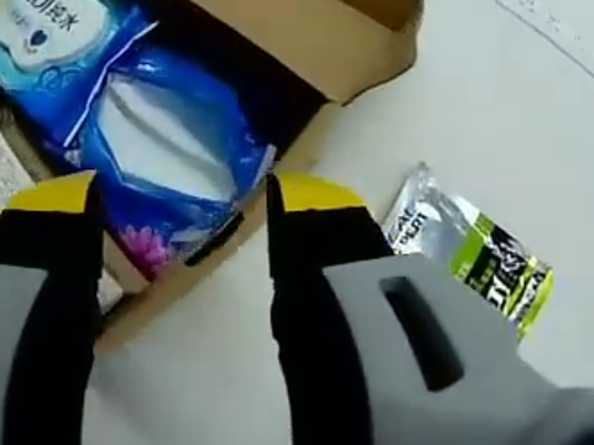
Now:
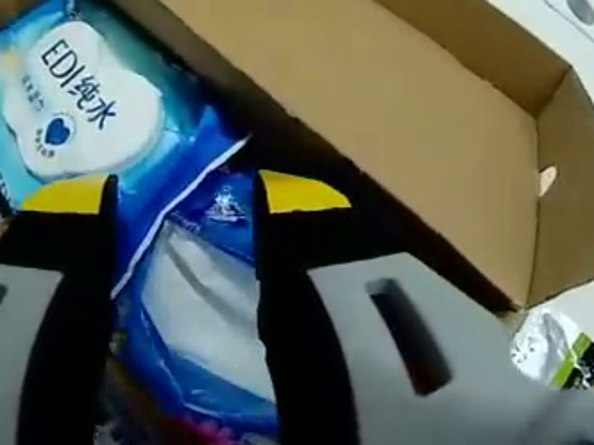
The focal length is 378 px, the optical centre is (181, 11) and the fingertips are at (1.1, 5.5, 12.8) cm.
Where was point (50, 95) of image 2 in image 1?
[32, 18]
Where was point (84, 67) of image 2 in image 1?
out of view
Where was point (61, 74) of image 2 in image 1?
[40, 4]
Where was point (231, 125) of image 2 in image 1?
[148, 13]
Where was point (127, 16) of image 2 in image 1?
out of view
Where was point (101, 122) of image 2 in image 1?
[68, 27]
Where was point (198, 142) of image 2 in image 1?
[127, 25]
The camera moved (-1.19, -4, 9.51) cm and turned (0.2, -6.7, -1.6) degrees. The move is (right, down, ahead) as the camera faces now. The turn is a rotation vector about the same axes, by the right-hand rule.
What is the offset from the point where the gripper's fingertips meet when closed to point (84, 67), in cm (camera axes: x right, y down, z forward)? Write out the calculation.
In image 1: out of view, so can't triangulate
Depth ≈ 19.1 cm
Right of the camera = (x − centre x) × depth / focal length = (84 − 181) × 19.1 / 378 = -4.9 cm
Down from the camera = (y − centre y) × depth / focal length = (67 − 11) × 19.1 / 378 = 2.8 cm
From the fingertips = (right, down, depth) − fingertips = (-4.9, 2.8, 19.1) − (1.1, 5.5, 12.8) = (-6.0, -2.7, 6.3) cm
Is that point where the fingertips would close? no
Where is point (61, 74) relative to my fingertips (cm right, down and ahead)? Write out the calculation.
In image 1: (40, 4)
Lens distortion: small
Corrected for the turn = (40, 4) rotated by (-0.2, 6.7, 1.6) degrees = (89, 2)
Shift in y = 2 − 74 = -72 px
Pixels from centre = 2 − 11 = -9 px
Depth = (focal length × move down − pixels from centre × move ahead) / shift = (378 × (-4) − (-9) × 9.51) / (-72) = (-1512 − (-85.59)) / (-72) = -1426.41 / (-72) = 19.8 cm
Right of the camera ≈ -6.6 cm
Down from the camera ≈ 3.4 cm
From the fingertips = (right, down, depth) − fingertips = (-6.6, 3.4, 19.8) − (1.1, 5.5, 12.8) = (-7.7, -2.1, 7.0) cm
Is that point where the fingertips would close? no
